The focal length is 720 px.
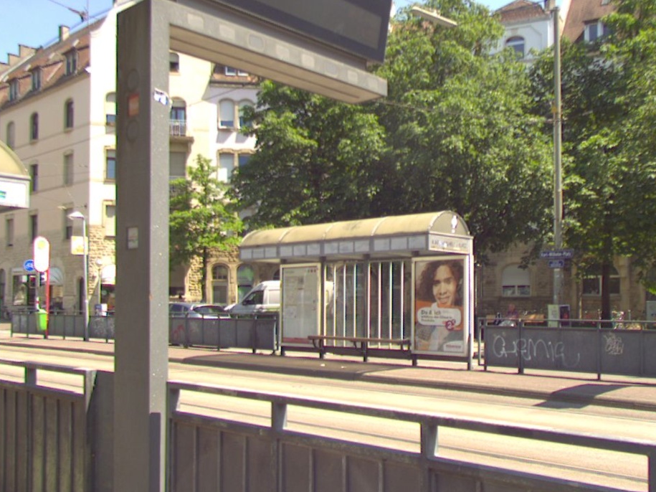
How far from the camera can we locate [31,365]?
157 inches

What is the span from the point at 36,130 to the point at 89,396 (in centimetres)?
4295

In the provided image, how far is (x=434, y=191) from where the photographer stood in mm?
28791

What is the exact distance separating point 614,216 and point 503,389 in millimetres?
16071

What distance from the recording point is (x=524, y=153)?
22888mm

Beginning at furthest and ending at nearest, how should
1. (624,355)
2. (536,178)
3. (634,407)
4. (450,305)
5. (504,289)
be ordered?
(504,289), (536,178), (450,305), (624,355), (634,407)

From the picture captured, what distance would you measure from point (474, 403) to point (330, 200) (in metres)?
20.6

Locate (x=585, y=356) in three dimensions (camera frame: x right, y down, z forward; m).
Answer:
(4.29, 1.79, 11.73)

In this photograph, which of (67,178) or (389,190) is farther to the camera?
(67,178)

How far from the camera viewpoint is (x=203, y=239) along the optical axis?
135 feet

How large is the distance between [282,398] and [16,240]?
45.7 metres

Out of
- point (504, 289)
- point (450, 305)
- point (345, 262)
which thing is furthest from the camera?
point (504, 289)

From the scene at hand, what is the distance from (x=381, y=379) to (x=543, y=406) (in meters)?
3.19

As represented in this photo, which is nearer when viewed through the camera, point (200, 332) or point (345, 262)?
point (345, 262)

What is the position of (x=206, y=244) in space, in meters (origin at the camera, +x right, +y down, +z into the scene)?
(-6.87, -0.09, 40.98)

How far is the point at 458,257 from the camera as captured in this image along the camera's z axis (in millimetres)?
13401

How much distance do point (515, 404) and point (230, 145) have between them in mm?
38466

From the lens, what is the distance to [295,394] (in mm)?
11193

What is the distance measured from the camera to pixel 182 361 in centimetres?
1638

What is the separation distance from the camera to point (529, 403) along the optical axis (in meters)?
10.0

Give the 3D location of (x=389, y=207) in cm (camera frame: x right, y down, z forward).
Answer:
(230, -137, 2673)

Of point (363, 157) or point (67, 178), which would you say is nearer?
point (363, 157)

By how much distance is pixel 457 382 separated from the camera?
11.3 meters
